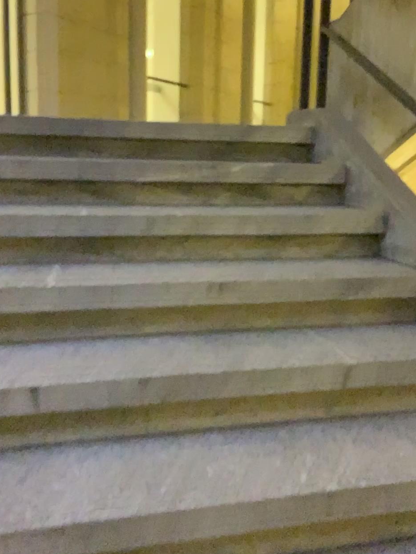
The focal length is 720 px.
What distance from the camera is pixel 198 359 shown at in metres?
1.79

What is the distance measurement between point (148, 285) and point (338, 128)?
155 cm

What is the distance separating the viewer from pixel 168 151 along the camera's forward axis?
2857mm

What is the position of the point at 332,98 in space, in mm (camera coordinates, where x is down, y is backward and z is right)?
(-838, -3327, 583)

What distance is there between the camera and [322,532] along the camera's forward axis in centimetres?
147

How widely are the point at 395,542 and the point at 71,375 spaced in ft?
2.62

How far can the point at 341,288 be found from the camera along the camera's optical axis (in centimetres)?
204

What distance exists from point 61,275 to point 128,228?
1.21 ft

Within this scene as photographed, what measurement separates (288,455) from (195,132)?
1897mm

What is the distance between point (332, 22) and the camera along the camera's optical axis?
3.32m

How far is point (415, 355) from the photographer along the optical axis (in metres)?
1.83

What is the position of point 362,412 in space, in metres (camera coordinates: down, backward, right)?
(0.34, -1.81, 0.39)

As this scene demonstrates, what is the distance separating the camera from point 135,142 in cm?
291

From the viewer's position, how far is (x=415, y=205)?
7.81 feet

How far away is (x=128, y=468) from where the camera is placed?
4.85ft

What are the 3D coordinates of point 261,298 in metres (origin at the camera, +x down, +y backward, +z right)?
(0.06, -1.98, 0.15)

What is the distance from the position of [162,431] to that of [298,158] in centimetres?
160
